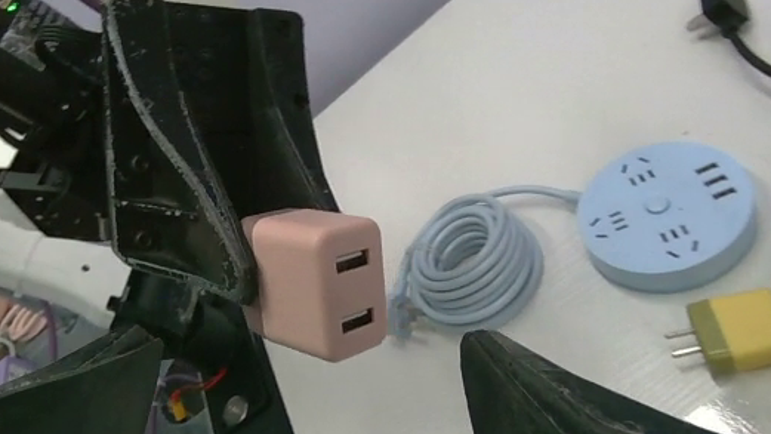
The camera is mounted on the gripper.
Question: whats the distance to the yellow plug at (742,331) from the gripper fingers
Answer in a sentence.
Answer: That's about 30.7 cm.

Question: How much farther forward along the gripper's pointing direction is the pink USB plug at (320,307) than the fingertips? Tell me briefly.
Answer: Close to 1.0 cm.

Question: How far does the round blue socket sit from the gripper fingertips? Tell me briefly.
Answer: 34.2 cm away.

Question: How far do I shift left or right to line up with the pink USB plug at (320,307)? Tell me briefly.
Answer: Close to 0.3 cm right.

